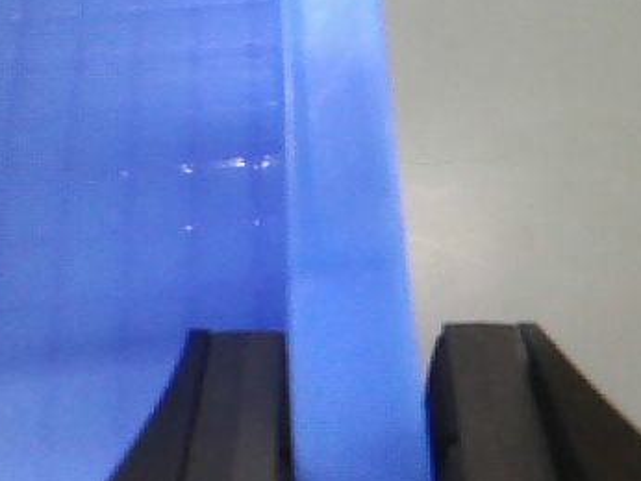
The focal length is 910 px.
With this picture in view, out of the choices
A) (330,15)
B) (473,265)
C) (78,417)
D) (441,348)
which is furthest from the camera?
(473,265)

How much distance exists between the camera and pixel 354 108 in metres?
0.15

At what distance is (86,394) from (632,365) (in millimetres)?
1075

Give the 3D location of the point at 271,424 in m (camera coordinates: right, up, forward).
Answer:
(-0.005, -0.019, 0.099)

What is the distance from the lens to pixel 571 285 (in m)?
1.28

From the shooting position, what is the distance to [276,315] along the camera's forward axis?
281mm

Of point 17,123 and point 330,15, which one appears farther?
point 17,123

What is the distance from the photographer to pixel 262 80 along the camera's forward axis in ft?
1.02

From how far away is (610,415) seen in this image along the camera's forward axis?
0.307 feet

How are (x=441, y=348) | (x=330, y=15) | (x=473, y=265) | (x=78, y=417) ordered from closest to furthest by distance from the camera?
(x=441, y=348) → (x=330, y=15) → (x=78, y=417) → (x=473, y=265)

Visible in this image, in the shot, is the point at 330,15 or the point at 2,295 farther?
the point at 2,295

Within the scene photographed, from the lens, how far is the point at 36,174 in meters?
0.30

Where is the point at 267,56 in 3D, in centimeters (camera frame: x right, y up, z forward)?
(-1.9, 6.4, 31.2)

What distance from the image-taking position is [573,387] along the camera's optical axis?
9.9 centimetres

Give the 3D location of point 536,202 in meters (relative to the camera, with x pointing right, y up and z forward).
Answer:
(0.315, 0.055, 1.330)

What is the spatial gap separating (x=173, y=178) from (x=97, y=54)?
5.4 cm

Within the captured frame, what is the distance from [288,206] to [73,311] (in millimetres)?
158

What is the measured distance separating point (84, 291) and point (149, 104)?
0.217 ft

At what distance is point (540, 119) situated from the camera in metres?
1.38

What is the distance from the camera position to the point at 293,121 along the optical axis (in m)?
0.15

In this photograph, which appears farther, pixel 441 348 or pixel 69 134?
pixel 69 134

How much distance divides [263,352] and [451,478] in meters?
0.03

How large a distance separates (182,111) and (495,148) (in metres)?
1.11
